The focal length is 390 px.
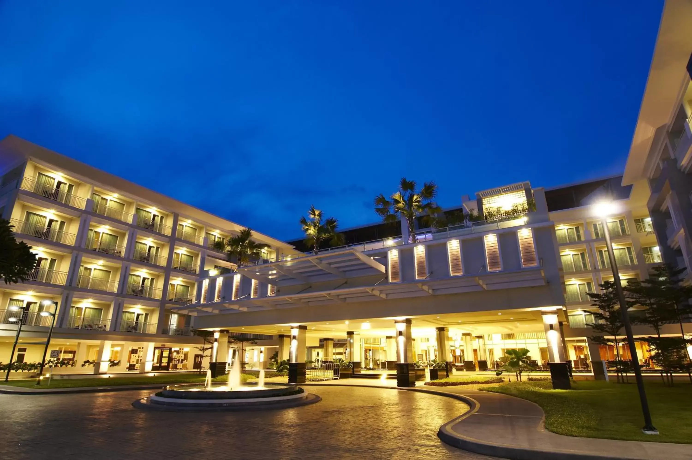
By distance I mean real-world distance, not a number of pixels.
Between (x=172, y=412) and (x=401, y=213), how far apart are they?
20125 mm

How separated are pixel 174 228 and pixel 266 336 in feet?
64.6

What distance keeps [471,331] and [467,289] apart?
1963cm

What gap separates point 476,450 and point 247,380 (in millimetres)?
23920

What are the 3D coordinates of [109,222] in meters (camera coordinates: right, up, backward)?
(-22.49, 0.76, -36.75)

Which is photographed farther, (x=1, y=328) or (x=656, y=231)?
(x=656, y=231)

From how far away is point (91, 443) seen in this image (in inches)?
342

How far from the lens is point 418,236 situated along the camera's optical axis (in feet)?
82.8

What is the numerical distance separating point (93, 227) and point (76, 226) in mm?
1580

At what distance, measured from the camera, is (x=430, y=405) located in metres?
15.8

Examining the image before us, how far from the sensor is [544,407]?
1323cm

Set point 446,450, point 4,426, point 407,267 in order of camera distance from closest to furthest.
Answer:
point 446,450 → point 4,426 → point 407,267

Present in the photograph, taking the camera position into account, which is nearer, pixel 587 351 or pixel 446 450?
pixel 446 450

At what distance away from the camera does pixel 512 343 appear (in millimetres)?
46406

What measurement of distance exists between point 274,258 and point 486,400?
19075 mm

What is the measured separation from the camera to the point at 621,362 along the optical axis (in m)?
25.5

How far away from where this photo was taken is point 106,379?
93.4ft

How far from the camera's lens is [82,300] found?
34844 millimetres

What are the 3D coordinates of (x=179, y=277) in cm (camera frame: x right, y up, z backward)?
(-1841, -521, -4262)

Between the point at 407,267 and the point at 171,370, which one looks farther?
the point at 171,370

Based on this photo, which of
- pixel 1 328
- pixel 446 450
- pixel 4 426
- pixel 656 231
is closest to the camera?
pixel 446 450

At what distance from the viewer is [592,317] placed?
39.1 meters

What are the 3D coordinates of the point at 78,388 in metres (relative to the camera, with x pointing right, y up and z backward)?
(-14.72, -8.72, -21.25)
